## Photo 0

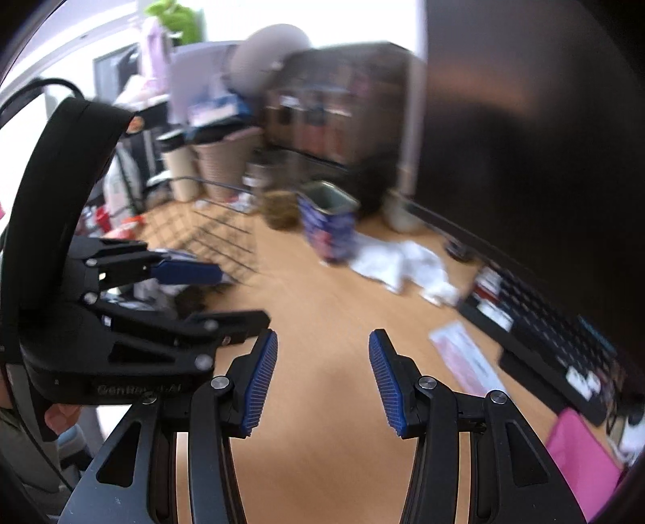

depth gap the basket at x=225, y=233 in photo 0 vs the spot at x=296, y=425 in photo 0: 23 centimeters
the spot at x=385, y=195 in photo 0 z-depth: 44 centimeters
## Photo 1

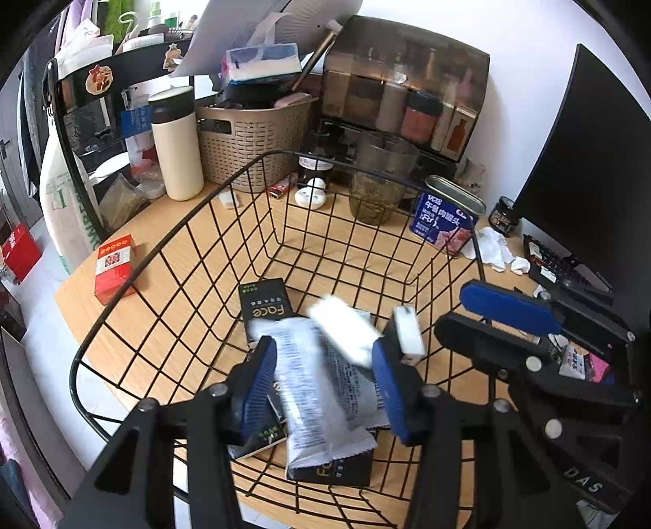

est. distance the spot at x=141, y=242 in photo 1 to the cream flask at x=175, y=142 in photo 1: 15 centimeters
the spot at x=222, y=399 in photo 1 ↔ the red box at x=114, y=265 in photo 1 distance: 27 centimeters
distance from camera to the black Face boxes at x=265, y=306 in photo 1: 22 centimeters
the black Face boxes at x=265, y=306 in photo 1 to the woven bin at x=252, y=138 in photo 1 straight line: 23 centimeters
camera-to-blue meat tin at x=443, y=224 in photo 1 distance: 31 centimeters
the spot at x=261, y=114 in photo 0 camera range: 43 centimeters
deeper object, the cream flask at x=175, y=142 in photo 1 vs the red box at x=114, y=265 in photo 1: the cream flask
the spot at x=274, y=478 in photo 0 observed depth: 16 centimeters
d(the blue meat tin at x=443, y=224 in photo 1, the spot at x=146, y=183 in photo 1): 52 centimeters
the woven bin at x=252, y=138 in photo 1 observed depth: 29 centimeters
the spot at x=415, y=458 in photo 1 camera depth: 16 centimeters
